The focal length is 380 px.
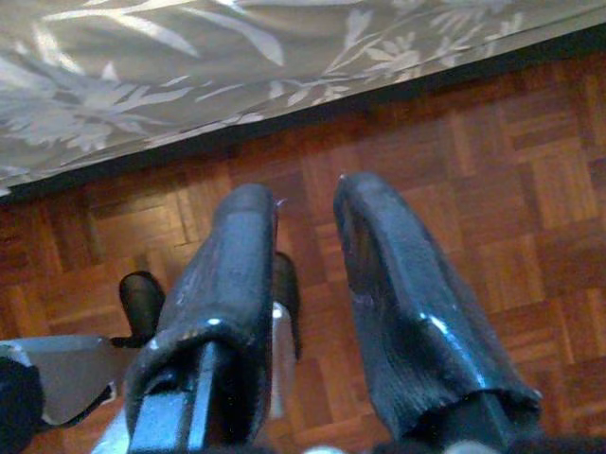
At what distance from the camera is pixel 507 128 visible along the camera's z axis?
0.686 meters

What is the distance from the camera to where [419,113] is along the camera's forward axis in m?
0.682

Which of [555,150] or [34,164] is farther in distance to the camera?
[555,150]

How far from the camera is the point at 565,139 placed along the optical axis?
2.256ft

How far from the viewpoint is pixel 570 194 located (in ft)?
2.269

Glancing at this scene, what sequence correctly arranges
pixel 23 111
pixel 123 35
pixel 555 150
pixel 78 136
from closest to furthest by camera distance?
pixel 123 35
pixel 23 111
pixel 78 136
pixel 555 150

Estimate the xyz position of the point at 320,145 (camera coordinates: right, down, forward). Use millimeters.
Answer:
(37, -143, 684)

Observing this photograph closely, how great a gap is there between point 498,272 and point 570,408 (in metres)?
0.301

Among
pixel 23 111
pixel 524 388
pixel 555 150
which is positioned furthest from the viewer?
pixel 555 150

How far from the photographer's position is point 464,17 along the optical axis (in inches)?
16.89

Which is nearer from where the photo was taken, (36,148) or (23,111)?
(23,111)

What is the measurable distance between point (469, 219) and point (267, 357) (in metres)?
0.709

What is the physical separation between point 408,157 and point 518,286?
0.320 metres

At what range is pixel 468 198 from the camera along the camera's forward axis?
2.275 feet

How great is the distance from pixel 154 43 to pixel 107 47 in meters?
0.037

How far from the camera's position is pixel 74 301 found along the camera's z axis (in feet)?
2.300

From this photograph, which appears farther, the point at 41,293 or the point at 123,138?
the point at 41,293

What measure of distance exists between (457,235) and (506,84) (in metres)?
0.289

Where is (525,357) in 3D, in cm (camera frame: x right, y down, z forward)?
(43.1, 25.5, 71.3)

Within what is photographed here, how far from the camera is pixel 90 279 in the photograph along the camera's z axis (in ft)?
2.291

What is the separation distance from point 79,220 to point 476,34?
70.9 centimetres

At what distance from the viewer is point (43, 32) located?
0.282 meters

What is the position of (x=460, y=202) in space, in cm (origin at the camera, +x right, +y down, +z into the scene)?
(29.8, -3.9, 69.4)
